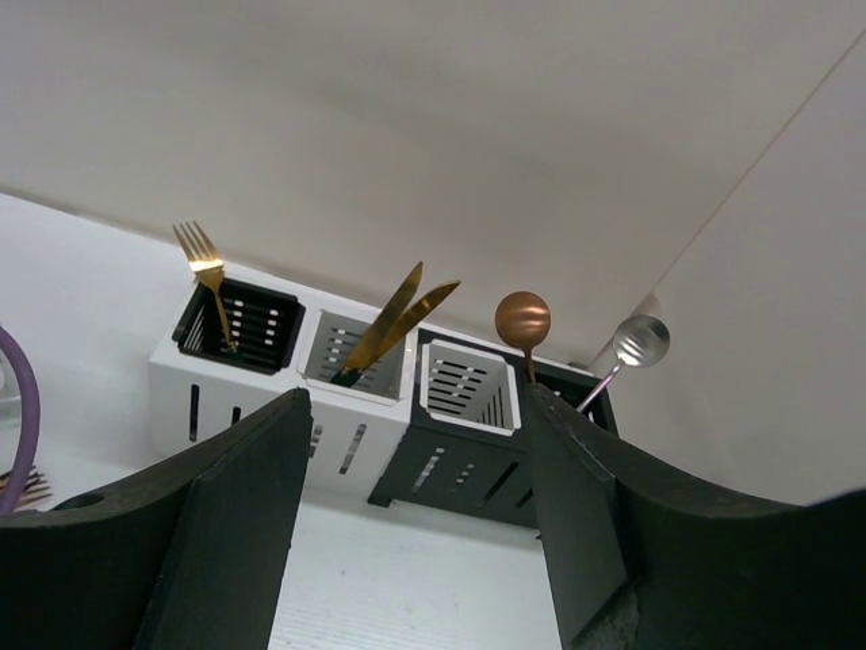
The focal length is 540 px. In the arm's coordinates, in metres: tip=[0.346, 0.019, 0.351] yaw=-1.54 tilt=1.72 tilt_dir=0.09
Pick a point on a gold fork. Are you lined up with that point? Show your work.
Gold fork: at (206, 263)
Spot straight below the gripper: below the picture
Error right in the picture ≈ -0.125 m
Error up in the picture ≈ 0.248 m
Picture right, in the arm's axes = (cos(yaw), sin(yaw)) = (cos(-1.54), sin(-1.54)) = (0.031, -1.000)
Picture up, in the arm's axes = (-sin(yaw), cos(yaw)) = (1.000, 0.031)
Move = error right × picture right + error up × picture up = -0.125 × (0.031, -1.000) + 0.248 × (1.000, 0.031) = (0.244, 0.133) m
Target = tip + move = (0.346, 0.019) + (0.244, 0.133) = (0.590, 0.152) m
Length of the move = √(0.244² + 0.133²) = 0.278 m
Lined up (within 0.02 m)? 0.278 ≥ 0.02, so no
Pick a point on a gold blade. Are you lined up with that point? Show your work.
Gold blade: at (361, 358)
Spot straight below the gripper: below the picture
Error right in the picture ≈ 0.011 m
Error up in the picture ≈ 0.224 m
Picture right, in the arm's axes = (cos(yaw), sin(yaw)) = (cos(-1.54), sin(-1.54)) = (0.031, -1.000)
Picture up, in the arm's axes = (-sin(yaw), cos(yaw)) = (1.000, 0.031)
Move = error right × picture right + error up × picture up = 0.011 × (0.031, -1.000) + 0.224 × (1.000, 0.031) = (0.224, -0.004) m
Target = tip + move = (0.346, 0.019) + (0.224, -0.004) = (0.570, 0.015) m
Length of the move = √(0.224² + (-0.004)²) = 0.224 m
Lined up (within 0.02 m)? 0.224 ≥ 0.02, so no
